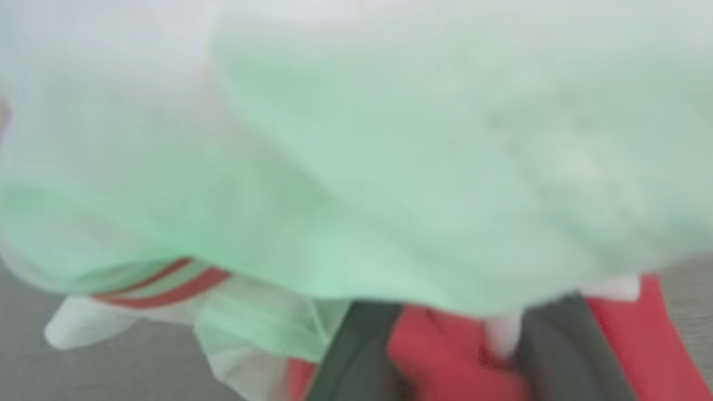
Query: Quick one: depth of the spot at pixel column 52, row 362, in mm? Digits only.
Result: 257
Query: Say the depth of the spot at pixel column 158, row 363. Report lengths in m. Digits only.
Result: 0.247
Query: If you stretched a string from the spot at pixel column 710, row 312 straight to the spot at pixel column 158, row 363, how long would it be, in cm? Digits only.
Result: 24.0
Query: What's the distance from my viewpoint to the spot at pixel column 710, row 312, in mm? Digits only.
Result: 217
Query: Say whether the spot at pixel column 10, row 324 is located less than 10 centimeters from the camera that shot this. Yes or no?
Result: no
